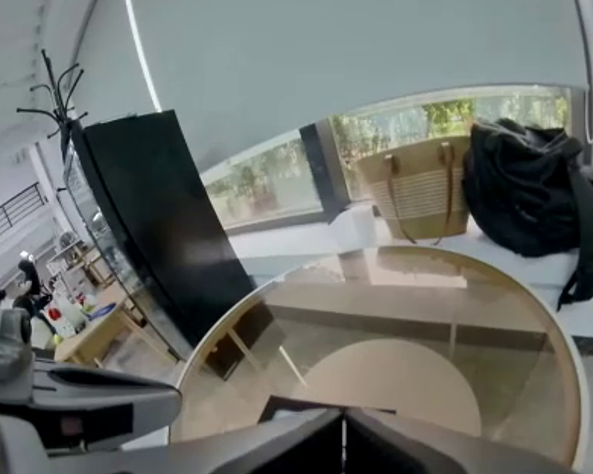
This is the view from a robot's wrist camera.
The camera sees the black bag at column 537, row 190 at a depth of thirty-one centimetres.
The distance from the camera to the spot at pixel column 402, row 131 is eighty-seven centimetres.
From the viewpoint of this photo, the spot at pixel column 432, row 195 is fifty-five centimetres away.
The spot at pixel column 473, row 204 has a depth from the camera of forty-five centimetres.
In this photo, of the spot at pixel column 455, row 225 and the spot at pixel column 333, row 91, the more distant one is the spot at pixel column 333, row 91.
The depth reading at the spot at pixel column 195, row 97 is one hundred four centimetres.
